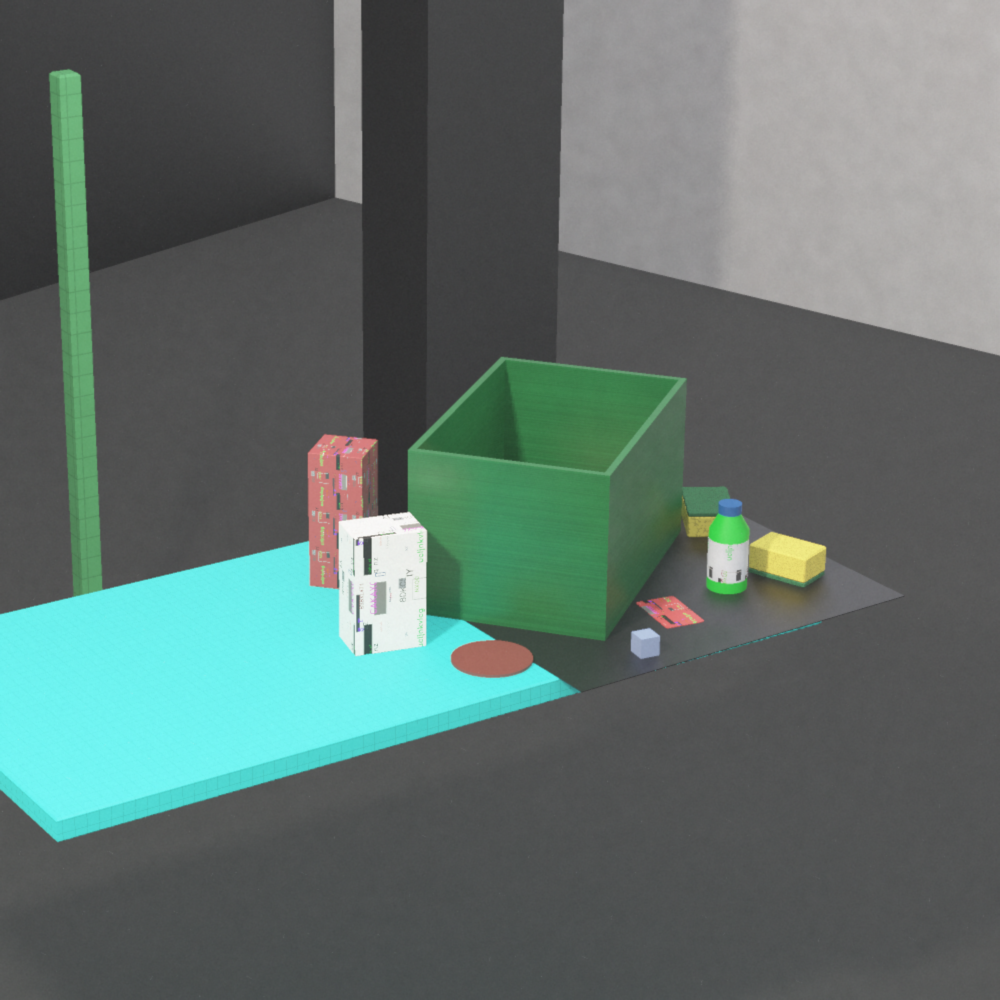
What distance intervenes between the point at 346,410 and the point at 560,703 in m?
1.598

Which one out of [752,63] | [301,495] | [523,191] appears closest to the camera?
[523,191]

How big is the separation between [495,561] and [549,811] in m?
1.268

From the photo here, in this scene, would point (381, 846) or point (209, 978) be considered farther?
point (381, 846)

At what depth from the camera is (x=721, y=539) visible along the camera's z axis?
362.2 centimetres

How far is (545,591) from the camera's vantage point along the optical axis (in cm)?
350.9

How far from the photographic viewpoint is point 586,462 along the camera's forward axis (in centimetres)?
384.2

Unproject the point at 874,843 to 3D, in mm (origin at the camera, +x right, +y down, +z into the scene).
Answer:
(612, 561, 4613)

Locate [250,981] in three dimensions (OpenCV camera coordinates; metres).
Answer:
(-0.371, 0.715, 4.193)

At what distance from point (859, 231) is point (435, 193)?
2063 mm

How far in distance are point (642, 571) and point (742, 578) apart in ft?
0.424

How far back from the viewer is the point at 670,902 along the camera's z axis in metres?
4.426

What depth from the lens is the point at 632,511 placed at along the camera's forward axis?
140.19 inches

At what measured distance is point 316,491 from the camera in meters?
3.604

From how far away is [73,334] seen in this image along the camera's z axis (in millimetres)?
4524

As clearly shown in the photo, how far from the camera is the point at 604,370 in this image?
3789mm

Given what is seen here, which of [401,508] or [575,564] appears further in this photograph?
[401,508]

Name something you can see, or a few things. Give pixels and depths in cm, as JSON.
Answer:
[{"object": "cube", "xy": [645, 643], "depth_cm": 345.5}, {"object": "coaster", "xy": [491, 659], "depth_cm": 344.3}]
